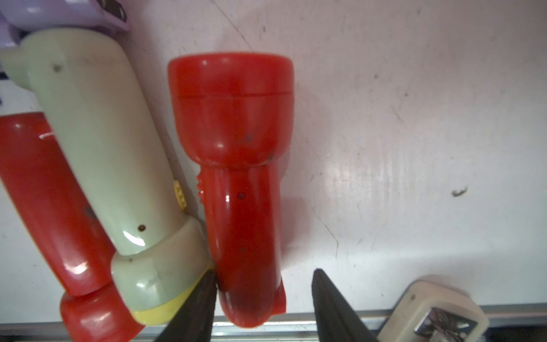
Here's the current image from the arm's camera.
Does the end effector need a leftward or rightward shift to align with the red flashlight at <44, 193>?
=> left
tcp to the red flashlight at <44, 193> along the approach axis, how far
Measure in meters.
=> 0.014 m
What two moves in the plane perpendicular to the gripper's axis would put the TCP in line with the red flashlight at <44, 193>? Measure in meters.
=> left: 0.107 m, then up: 0.038 m
